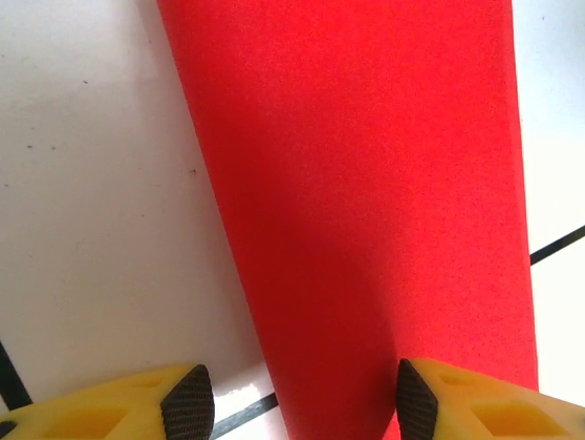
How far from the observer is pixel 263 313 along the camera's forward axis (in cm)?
9.1

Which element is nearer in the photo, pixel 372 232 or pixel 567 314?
pixel 372 232

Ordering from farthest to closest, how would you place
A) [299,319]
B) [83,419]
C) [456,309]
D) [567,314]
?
[567,314], [456,309], [299,319], [83,419]

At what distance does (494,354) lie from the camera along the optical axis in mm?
126

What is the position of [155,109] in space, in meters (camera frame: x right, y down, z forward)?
(-0.026, -0.021, 0.079)

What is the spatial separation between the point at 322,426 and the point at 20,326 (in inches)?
2.79

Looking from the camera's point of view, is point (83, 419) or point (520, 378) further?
point (520, 378)

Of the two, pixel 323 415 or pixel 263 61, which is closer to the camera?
pixel 263 61

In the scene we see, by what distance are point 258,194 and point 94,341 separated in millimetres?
43

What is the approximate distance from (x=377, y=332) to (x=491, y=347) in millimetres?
46

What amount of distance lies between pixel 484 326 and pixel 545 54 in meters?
0.081

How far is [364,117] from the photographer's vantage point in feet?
0.304

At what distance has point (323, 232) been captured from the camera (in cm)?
9.2

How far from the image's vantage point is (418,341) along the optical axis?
11.1 centimetres

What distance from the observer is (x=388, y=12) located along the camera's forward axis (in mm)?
91

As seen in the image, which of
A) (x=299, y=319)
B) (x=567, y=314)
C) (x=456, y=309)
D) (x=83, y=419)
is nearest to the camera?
(x=83, y=419)

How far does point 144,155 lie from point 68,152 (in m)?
0.013

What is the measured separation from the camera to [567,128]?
0.128 meters

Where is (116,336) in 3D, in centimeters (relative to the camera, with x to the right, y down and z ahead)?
(-3.5, 2.3, 8.2)

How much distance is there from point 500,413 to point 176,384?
58 millimetres

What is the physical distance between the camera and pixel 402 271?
0.343 feet

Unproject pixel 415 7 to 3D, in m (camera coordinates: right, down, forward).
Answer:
(0.028, -0.048, 0.095)

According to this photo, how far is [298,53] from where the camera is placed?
83 millimetres
